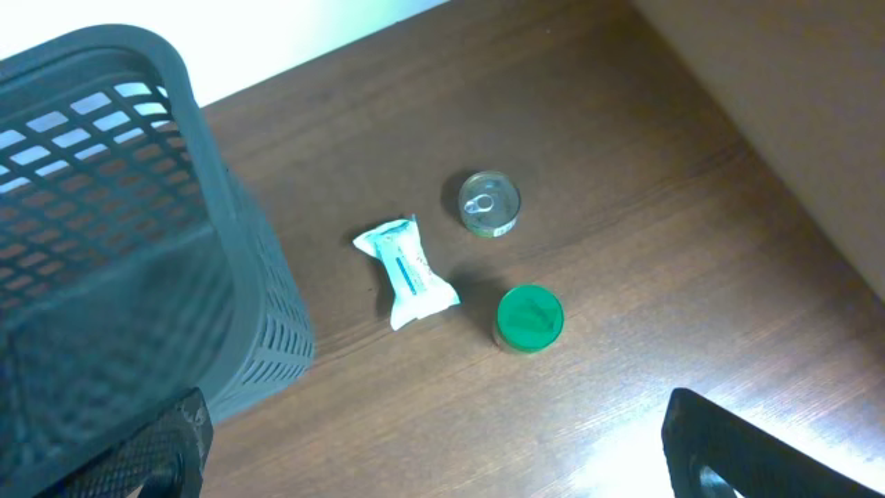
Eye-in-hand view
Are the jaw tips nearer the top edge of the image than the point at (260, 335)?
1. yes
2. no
2
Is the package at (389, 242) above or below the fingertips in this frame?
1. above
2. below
1
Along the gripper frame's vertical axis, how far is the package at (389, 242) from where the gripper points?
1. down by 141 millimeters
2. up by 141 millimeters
1
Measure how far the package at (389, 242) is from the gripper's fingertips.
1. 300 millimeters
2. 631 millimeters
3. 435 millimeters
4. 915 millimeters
3
